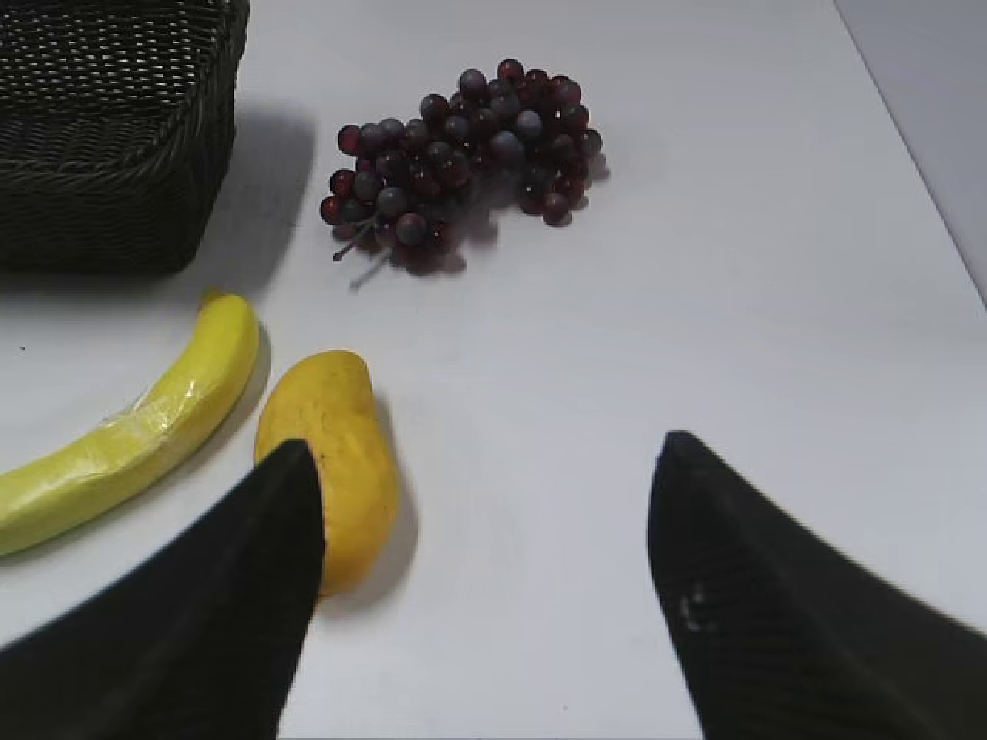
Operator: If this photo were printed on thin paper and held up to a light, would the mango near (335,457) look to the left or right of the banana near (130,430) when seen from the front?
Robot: Right.
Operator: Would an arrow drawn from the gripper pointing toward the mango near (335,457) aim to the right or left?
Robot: Left.
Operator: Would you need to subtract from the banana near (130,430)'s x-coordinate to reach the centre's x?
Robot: No.
